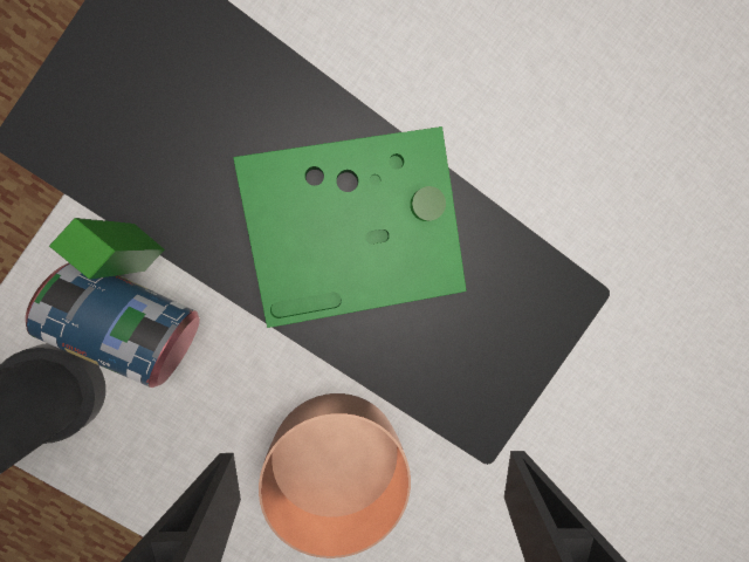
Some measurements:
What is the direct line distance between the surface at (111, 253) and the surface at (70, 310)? 7 centimetres.
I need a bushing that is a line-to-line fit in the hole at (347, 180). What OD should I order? 2 centimetres.
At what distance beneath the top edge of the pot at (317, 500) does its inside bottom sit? 5 centimetres.
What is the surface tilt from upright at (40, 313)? 84°.
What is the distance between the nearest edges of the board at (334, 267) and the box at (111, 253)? 8 centimetres.
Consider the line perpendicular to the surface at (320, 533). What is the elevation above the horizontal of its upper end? 3°.
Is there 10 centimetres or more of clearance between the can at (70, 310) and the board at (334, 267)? No.
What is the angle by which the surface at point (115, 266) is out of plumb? 0°.
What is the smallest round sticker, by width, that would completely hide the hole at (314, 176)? 2 centimetres.
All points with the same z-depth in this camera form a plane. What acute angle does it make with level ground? 8°.
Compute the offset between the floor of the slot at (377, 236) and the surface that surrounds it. 1 centimetre.
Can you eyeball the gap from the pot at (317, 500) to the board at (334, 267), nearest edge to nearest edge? 8 centimetres.
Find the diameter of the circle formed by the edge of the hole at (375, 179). 1 centimetre.
